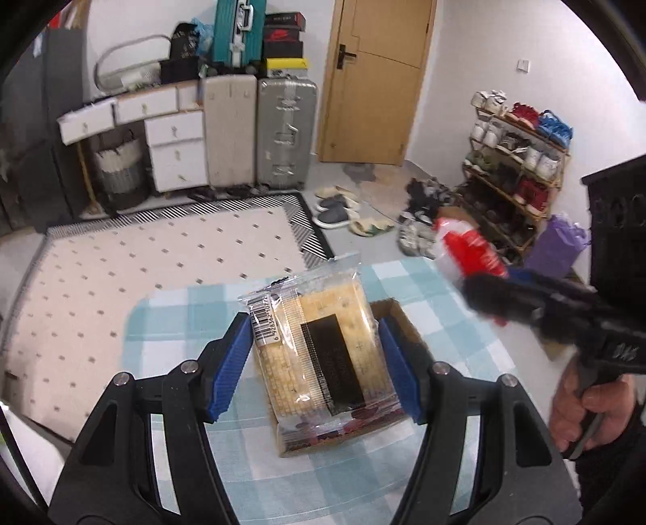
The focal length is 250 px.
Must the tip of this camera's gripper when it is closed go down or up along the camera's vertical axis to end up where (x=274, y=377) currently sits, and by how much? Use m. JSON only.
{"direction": "down", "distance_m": 0.026}

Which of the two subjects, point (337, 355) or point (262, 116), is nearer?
point (337, 355)

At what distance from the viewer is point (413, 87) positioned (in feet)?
6.085

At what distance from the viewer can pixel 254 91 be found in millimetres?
1149

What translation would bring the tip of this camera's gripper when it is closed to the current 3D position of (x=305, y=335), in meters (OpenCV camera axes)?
(-0.005, 0.004, -0.015)

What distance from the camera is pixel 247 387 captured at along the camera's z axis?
0.317 m

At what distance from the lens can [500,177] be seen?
48.67 inches

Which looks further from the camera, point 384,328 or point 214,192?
point 214,192

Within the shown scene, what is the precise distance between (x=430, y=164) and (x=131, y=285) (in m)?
2.536

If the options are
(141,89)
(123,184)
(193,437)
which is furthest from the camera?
(123,184)

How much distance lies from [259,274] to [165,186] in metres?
0.922

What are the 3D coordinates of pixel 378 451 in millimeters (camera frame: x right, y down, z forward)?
(87, 275, 258)

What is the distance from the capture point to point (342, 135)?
2.041 m

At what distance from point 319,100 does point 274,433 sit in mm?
2114

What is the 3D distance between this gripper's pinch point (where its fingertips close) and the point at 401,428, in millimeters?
298

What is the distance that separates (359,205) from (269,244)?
2.352ft

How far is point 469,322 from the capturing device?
44.5cm

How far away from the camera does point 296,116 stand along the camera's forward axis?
1.314 metres

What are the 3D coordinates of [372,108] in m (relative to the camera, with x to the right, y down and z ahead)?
(0.505, -1.308, 1.927)

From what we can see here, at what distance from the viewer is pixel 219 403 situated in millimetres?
70

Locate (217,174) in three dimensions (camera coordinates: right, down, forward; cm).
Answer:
(-61.5, -49.7, 142.1)

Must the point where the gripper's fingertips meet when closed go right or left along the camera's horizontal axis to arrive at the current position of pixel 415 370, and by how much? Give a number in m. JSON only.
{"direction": "right", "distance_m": 0.037}

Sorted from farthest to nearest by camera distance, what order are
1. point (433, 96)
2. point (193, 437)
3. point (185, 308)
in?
point (433, 96)
point (185, 308)
point (193, 437)

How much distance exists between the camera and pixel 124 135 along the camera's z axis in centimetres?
130.3

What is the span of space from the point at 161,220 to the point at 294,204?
838 millimetres

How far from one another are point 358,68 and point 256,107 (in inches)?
41.48

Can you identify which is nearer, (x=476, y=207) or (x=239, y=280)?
(x=239, y=280)
